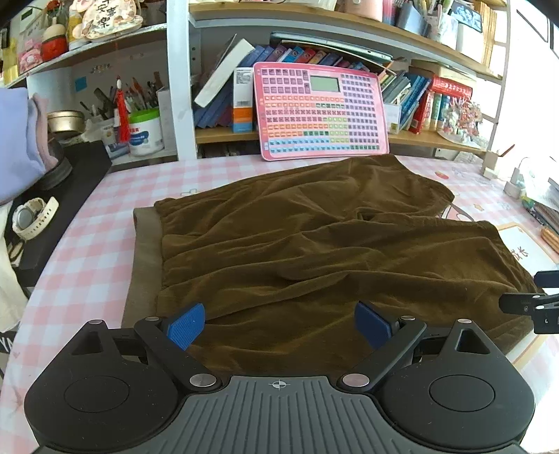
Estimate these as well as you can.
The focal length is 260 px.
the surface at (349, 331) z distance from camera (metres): 0.194
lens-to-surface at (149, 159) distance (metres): 0.532
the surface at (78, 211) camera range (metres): 0.346
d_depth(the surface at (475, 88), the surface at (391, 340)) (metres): 0.506
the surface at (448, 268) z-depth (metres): 0.267
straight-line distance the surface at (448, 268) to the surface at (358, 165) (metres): 0.269
